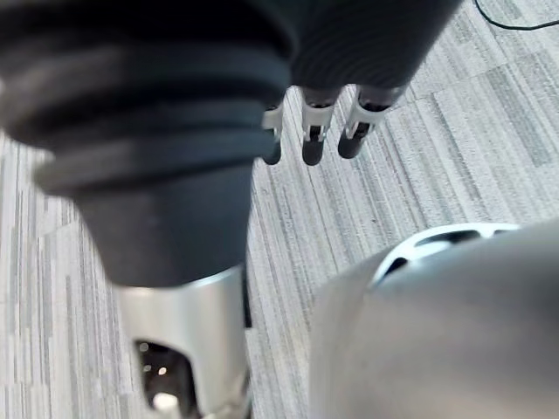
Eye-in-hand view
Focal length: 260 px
point (141, 367) camera distance: 81 mm
point (380, 209) camera range: 521 mm
camera range to point (526, 224): 433 mm
camera range to point (209, 40): 41 mm
depth to point (518, 266): 106 mm
nearer item, point (444, 298) vs point (494, 377): point (494, 377)
